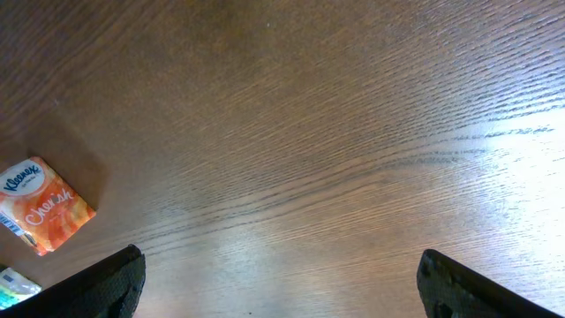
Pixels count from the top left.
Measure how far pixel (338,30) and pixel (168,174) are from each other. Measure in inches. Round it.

about 7in

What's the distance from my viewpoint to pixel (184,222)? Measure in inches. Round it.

about 11in

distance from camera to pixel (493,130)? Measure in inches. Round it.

about 7in

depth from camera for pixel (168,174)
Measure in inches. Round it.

about 10in

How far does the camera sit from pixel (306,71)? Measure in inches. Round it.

about 7in

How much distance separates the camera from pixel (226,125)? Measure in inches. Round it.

about 8in

